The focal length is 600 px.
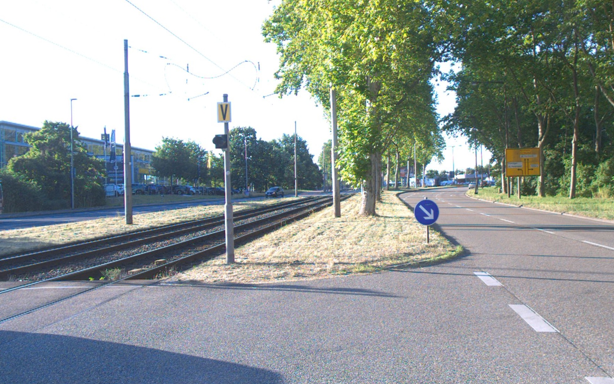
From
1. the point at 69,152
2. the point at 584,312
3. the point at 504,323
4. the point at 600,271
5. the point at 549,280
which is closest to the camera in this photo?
the point at 504,323

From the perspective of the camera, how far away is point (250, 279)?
10.0 metres

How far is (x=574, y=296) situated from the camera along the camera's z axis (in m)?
8.05

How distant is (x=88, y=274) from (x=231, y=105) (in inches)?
175

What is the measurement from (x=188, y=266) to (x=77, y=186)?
5080 centimetres

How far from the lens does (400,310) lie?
291 inches

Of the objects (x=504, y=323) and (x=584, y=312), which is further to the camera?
(x=584, y=312)

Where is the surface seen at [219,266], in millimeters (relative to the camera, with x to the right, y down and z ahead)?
(-1661, 1349, 11583)

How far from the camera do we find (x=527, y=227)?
21.7 meters

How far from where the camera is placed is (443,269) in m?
10.9

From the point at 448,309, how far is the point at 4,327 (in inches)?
205

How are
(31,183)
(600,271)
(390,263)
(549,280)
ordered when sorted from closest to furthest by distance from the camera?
(549,280) → (600,271) → (390,263) → (31,183)

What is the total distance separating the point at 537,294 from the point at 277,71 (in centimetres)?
3941

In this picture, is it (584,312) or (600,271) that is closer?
(584,312)

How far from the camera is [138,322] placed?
704 centimetres

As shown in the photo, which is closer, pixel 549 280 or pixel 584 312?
pixel 584 312

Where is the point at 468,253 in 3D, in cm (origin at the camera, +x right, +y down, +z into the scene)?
(370, 133, 1365)

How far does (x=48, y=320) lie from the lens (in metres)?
7.36

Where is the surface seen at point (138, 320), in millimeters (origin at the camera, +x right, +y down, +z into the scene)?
(-1971, 1434, 7163)

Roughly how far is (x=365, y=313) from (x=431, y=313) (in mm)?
785

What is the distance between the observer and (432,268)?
10964mm

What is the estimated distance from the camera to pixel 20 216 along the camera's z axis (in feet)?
153

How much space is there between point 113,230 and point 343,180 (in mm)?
9360
